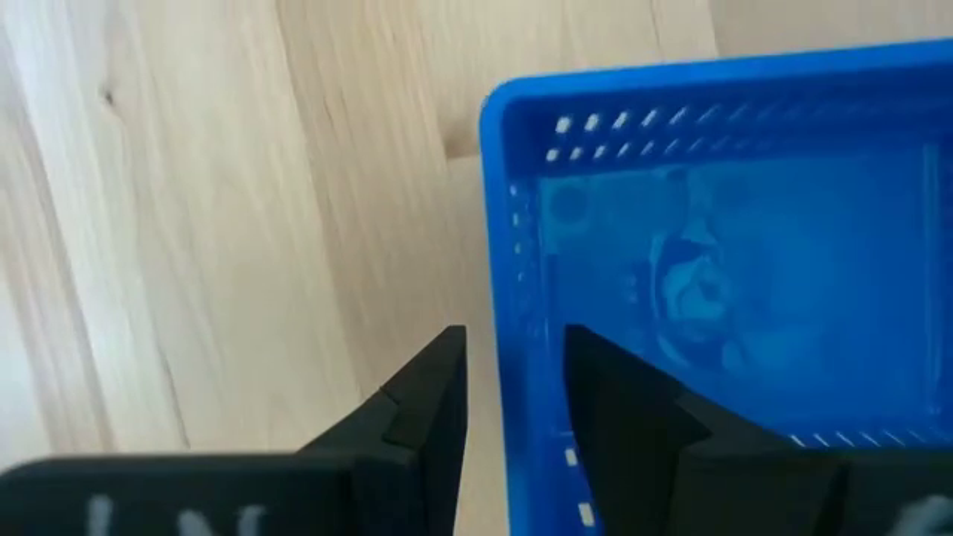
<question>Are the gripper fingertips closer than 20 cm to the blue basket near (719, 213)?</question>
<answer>yep</answer>
